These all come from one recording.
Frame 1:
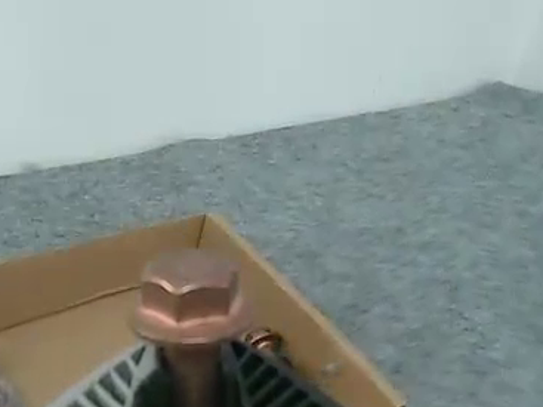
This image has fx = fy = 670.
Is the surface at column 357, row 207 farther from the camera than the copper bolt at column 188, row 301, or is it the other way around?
The surface at column 357, row 207.
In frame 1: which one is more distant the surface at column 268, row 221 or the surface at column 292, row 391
Looks like the surface at column 268, row 221.
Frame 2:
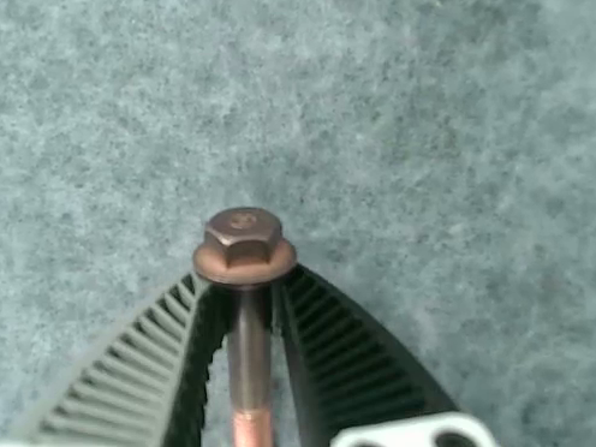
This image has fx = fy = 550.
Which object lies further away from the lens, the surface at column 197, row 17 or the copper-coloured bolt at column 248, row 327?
The surface at column 197, row 17 is further.
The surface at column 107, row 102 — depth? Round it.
0.15 metres.
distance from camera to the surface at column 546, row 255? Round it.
About 0.15 metres.
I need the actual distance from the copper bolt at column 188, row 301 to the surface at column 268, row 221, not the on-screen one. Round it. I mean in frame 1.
0.45 metres or so.
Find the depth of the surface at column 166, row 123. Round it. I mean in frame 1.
Looks like 0.64 metres.
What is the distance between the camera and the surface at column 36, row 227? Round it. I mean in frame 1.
Approximately 0.52 metres.
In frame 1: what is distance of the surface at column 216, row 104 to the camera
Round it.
Somewhere near 0.66 metres.
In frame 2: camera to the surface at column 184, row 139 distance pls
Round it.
0.15 metres.
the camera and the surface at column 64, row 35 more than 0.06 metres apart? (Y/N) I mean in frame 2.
Y
